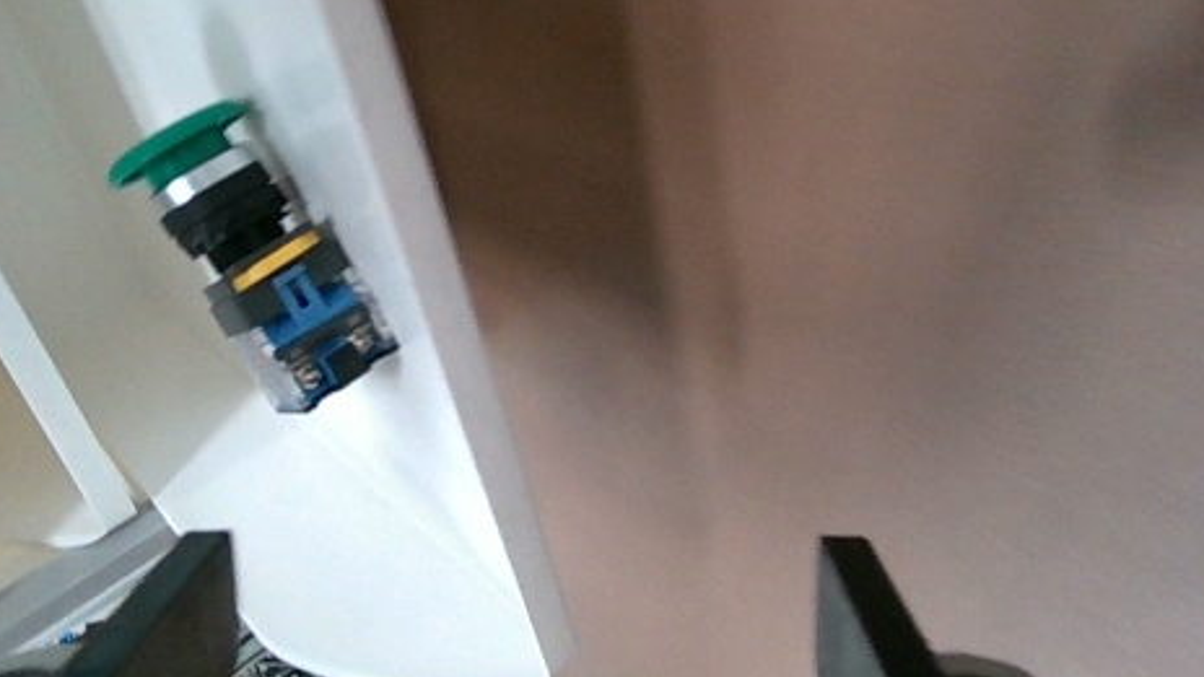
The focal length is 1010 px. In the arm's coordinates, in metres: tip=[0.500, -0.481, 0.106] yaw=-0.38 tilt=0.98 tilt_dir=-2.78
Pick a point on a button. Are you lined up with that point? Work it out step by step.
Button: at (260, 265)
Going straight down, the gripper lands at: (913, 273)
Gap right in the image: about -0.125 m
Gap up in the image: about -0.019 m
Image right, in the arm's axes = (cos(yaw), sin(yaw)) = (cos(-0.38), sin(-0.38)) = (0.929, -0.371)
Image up, in the arm's axes = (-sin(yaw), cos(yaw)) = (0.371, 0.929)
Move = gap right * image right + gap up * image up = -0.125 * (0.929, -0.371) + (-0.019) * (0.371, 0.929) = (-0.123, 0.029) m
Goal = tip + move = (0.500, -0.481) + (-0.123, 0.029) = (0.377, -0.452) m
Length of the move = sqrt((-0.123)^2 + 0.029^2) = 0.126 m
Lined up (within 0.02 m)? 0.126 >= 0.02, so no
